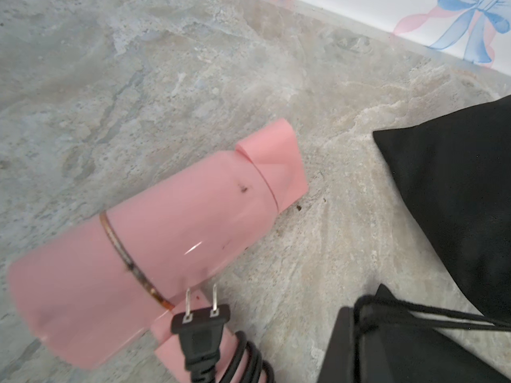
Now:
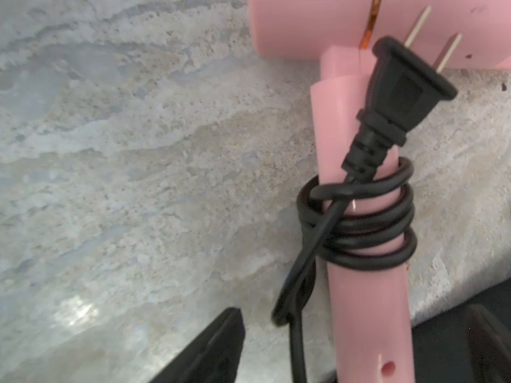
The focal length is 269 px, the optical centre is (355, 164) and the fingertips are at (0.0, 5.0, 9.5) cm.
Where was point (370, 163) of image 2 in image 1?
out of view
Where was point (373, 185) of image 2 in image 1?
out of view
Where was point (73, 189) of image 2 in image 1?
out of view
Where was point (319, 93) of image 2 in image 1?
[160, 354]
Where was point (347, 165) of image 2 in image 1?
out of view
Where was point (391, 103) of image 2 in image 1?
[196, 351]
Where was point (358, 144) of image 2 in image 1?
[194, 379]
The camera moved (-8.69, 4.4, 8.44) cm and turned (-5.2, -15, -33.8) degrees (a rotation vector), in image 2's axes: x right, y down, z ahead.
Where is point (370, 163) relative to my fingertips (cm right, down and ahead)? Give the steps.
Match in image 1: out of view, so can't triangulate
Depth by eye ≈ 8.7 cm
Right of the camera = (x − centre x) × depth / focal length = (370 − 355) × 8.7 / 269 = 0.5 cm
Down from the camera = (y − centre y) × depth / focal length = (163 − 164) × 8.7 / 269 = 0.0 cm
From the fingertips = (right, down, depth) − fingertips = (0.5, 0.0, 8.7) − (0.0, 5.0, 9.5) = (0.5, -5.0, -0.8) cm
Would closing now pinch that exact spot? no
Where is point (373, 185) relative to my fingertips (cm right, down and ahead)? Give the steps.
Match in image 1: out of view, so can't triangulate
Depth by eye ≈ 8.5 cm
Right of the camera = (x − centre x) × depth / focal length = (373 − 355) × 8.5 / 269 = 0.6 cm
Down from the camera = (y − centre y) × depth / focal length = (185 − 164) × 8.5 / 269 = 0.7 cm
From the fingertips = (right, down, depth) − fingertips = (0.6, 0.7, 8.5) − (0.0, 5.0, 9.5) = (0.6, -4.3, -1.0) cm
Would closing now pinch that exact spot? no
